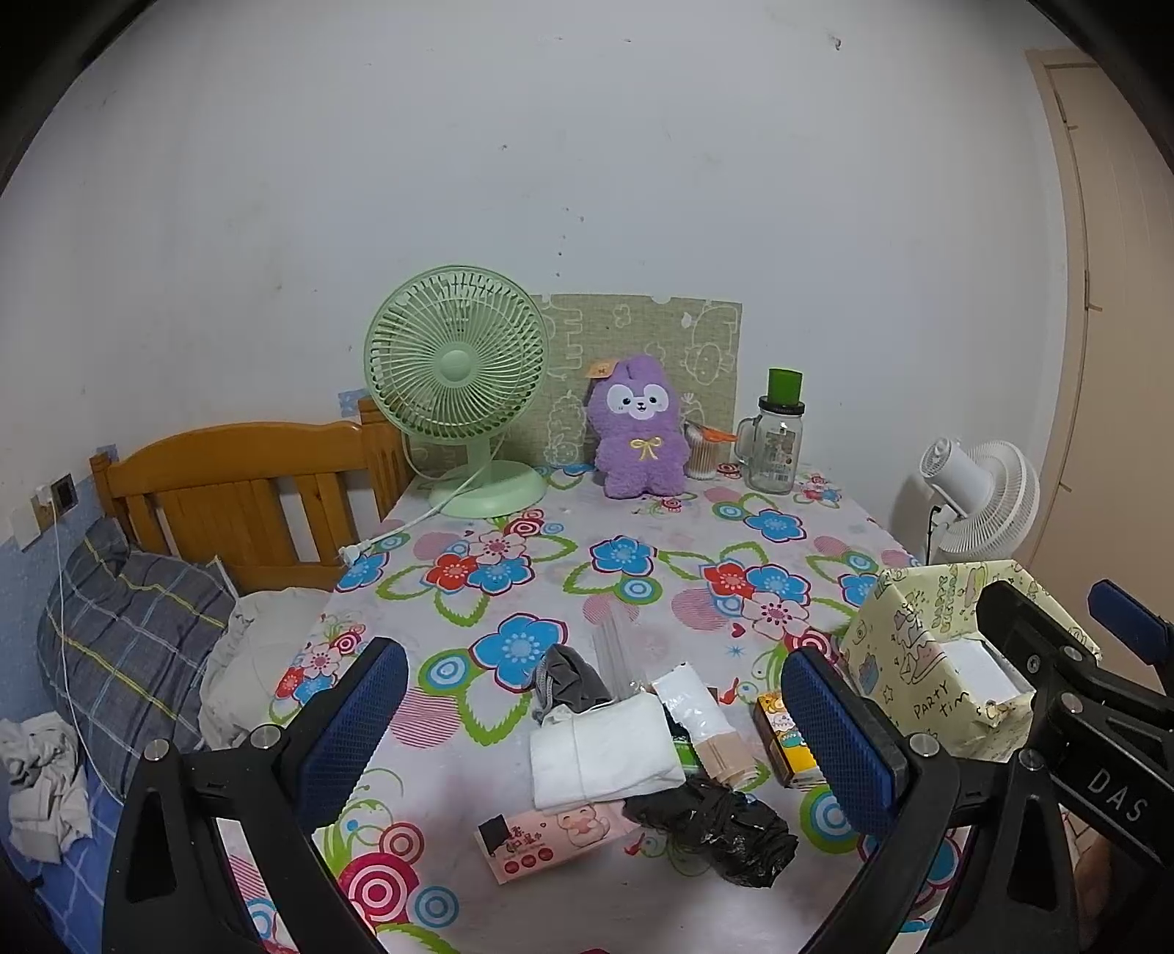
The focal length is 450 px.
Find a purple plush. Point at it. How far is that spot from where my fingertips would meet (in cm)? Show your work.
Where the fingertips would meet: at (590, 630), depth ≈ 13.1 cm
Purple plush: at (633, 412), depth ≈ 62.9 cm
Ahead = object depth - fingertip depth = 62.9 - 13.1 = 49.8 cm
Right of the fingertips ≈ 6.0 cm
Down from the fingertips ≈ -17.8 cm
Distance = √(ahead² + right² + down²) = √(49.8² + 6.0² + (-17.8)²) = 53.2 cm
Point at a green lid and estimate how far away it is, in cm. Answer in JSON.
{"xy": [784, 382], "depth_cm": 59.3}
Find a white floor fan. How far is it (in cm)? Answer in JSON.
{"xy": [980, 531], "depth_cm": 62.5}
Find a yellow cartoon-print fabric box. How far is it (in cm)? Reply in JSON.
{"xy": [927, 607], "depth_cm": 30.3}
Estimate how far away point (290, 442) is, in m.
0.659
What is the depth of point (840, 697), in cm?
7.8
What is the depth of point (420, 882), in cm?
18.2
